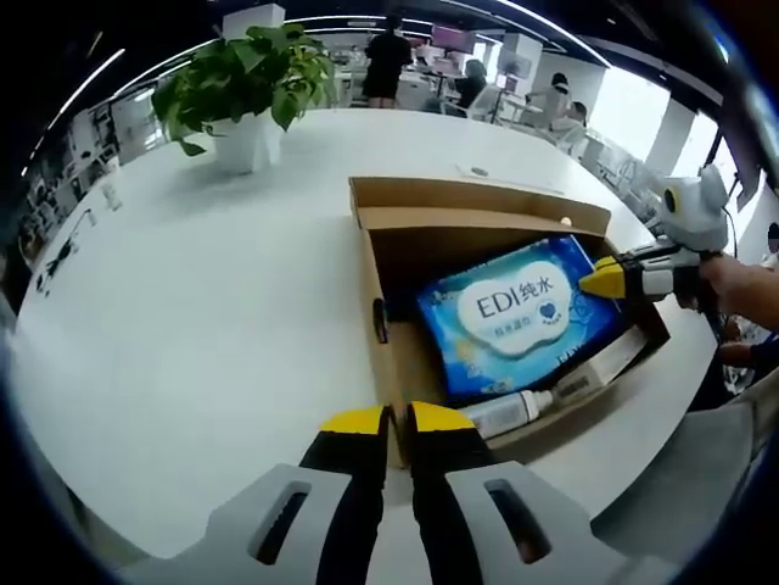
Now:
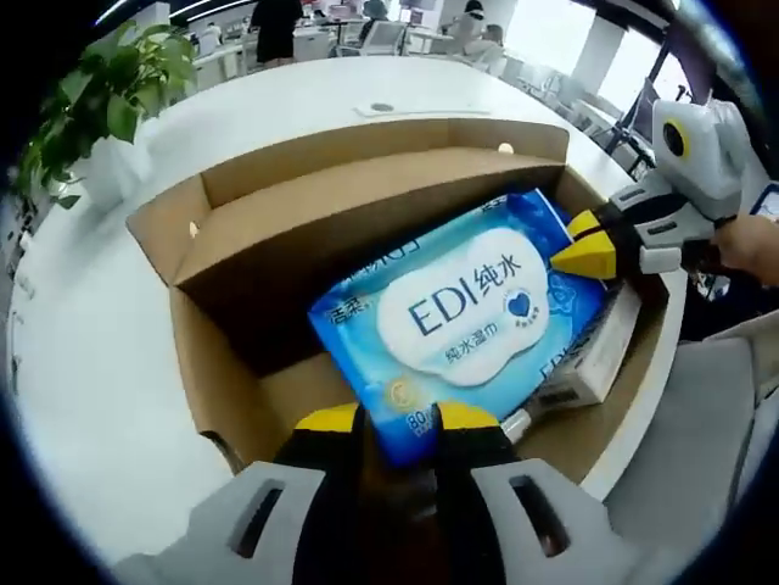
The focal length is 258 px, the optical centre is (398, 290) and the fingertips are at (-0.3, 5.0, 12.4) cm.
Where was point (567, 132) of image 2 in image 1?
[610, 213]
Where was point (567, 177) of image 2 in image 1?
[604, 244]
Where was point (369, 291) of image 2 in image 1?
[454, 289]
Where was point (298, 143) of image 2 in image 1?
[422, 183]
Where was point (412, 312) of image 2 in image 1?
[478, 303]
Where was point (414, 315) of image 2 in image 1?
[479, 304]
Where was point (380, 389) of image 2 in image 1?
[452, 345]
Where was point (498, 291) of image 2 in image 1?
[534, 300]
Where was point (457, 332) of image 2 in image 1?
[504, 319]
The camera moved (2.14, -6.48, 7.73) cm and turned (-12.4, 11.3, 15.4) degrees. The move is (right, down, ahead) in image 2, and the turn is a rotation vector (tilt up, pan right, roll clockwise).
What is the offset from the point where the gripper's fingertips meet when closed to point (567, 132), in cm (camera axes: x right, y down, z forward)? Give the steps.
Same point in image 1: (610, 213)
Lens distortion: too large to triangulate
Depth: about 16.8 cm
Right of the camera: about 15.8 cm
Down from the camera: about -14.8 cm
Offset = (right, down, depth) - fingertips = (15.8, -14.8, 16.8) - (-0.3, 5.0, 12.4) = (16.1, -19.8, 4.4) cm
Between the fingers? no
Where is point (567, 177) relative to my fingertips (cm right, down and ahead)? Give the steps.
Same point in image 1: (604, 244)
Lens distortion: too large to triangulate
Depth: about 17.8 cm
Right of the camera: about 15.2 cm
Down from the camera: about -10.1 cm
Offset = (right, down, depth) - fingertips = (15.2, -10.1, 17.8) - (-0.3, 5.0, 12.4) = (15.5, -15.1, 5.4) cm
Between the fingers? no
